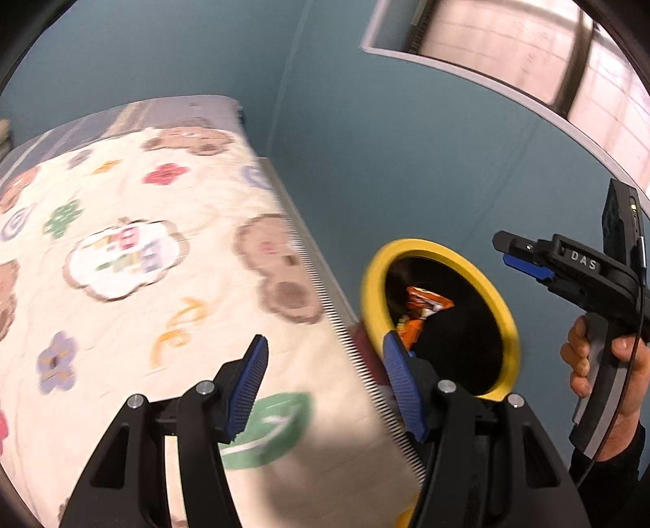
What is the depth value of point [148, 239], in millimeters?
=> ~273 mm.
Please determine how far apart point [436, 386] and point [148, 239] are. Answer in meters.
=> ~0.353 m.
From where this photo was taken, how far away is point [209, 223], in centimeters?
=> ~31.9 cm.
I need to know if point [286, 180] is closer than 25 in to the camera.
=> No.
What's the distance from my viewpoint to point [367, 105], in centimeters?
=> ~67.0 cm.
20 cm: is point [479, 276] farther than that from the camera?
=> Yes.
